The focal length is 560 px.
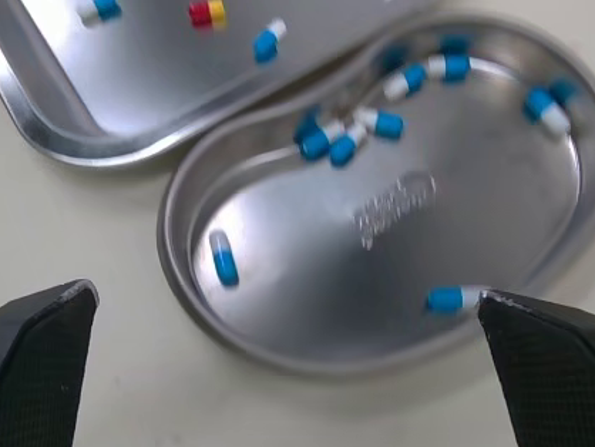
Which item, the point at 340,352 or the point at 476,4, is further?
the point at 476,4

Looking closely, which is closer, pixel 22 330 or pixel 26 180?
pixel 22 330

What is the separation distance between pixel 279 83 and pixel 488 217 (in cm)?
9.8

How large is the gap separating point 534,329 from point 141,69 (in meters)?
0.228

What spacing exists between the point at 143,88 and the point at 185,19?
0.045m

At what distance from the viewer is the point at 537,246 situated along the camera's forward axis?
218 millimetres

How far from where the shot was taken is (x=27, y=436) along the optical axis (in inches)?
2.56

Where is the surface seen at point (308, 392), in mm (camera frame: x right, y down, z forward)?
(4, 60, 194)

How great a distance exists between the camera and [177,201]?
0.207 m

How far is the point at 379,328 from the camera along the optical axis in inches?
8.04

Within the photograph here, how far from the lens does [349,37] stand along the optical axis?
23.6 cm

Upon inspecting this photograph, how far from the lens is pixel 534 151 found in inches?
9.32

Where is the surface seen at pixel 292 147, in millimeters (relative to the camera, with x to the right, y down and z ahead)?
(-3, -32, 238)

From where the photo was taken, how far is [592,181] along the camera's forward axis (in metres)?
0.220

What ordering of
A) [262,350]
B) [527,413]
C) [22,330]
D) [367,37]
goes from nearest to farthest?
[22,330] → [527,413] → [262,350] → [367,37]

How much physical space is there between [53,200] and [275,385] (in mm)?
125

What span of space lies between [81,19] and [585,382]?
282mm

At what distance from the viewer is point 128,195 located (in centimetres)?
23.2

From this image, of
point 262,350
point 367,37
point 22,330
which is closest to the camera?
point 22,330

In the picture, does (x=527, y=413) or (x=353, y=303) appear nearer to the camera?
(x=527, y=413)

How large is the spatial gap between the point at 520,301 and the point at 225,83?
0.635 feet

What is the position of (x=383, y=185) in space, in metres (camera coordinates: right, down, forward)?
(0.034, -0.015, 0.231)

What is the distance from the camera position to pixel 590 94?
226 millimetres
